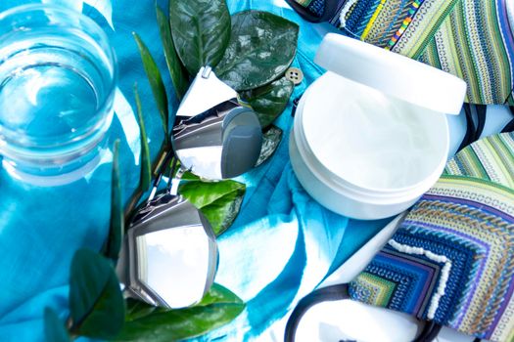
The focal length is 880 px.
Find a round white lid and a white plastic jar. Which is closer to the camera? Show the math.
Round white lid: at (393, 74), depth ~ 48.2 cm
White plastic jar: at (372, 130), depth ~ 57.9 cm
Compare the depths: 48.2 < 57.9
Closer: round white lid
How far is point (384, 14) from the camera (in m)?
0.587
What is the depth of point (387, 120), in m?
0.580
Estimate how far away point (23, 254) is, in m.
0.484
